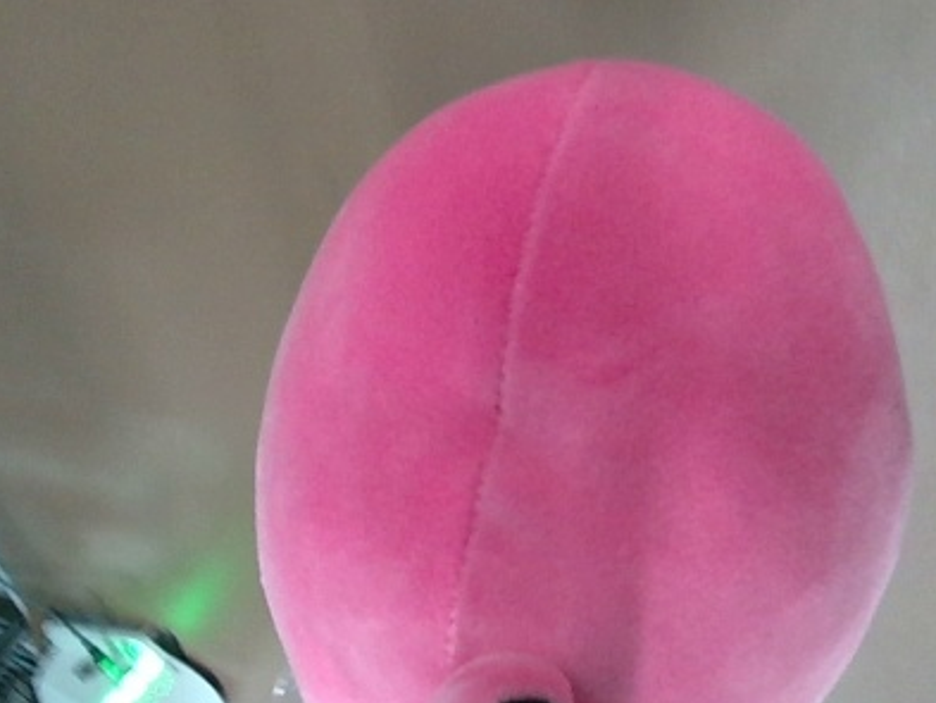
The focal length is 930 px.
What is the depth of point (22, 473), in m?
0.86
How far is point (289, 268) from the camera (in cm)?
58.1
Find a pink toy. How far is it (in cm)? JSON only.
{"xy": [587, 444], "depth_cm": 14.8}
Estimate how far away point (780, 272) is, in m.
0.16
